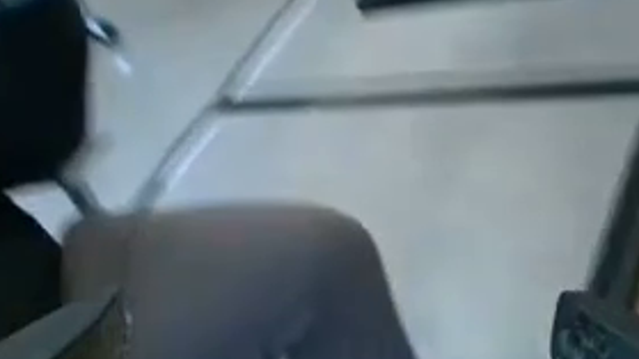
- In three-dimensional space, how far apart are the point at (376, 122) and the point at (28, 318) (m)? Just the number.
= 1.367
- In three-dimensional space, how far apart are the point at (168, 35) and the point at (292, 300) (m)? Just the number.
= 2.535
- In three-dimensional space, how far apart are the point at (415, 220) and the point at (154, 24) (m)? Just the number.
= 2.108
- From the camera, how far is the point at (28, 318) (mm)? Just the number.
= 769
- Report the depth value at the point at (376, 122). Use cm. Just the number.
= 202.1
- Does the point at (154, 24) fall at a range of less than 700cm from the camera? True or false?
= true
